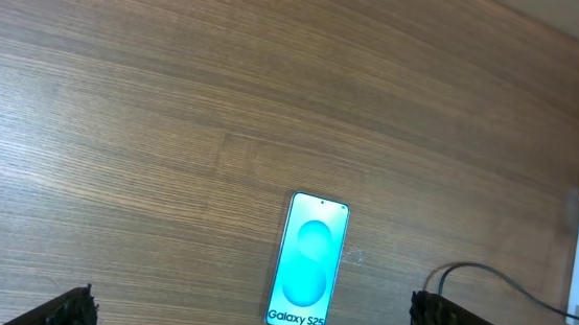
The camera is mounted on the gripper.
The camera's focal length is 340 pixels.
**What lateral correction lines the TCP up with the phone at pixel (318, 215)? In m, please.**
0.065 to the right

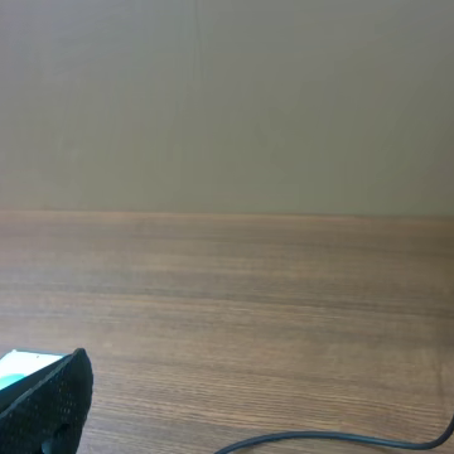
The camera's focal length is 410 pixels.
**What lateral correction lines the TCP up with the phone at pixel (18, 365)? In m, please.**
0.241 to the left

